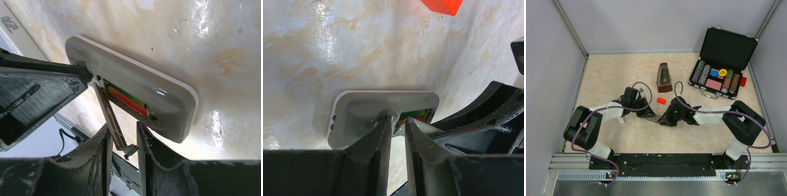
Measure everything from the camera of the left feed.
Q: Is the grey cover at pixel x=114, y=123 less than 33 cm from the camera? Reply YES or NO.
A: YES
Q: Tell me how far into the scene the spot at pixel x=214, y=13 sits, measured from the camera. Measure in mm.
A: 76 mm
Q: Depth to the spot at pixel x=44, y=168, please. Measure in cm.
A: 3.4 cm
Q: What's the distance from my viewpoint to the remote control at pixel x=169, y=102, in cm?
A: 10.4 cm
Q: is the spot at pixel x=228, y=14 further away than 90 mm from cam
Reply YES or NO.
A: NO
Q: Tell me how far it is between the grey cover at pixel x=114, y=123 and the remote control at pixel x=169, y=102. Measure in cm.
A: 5.2 cm
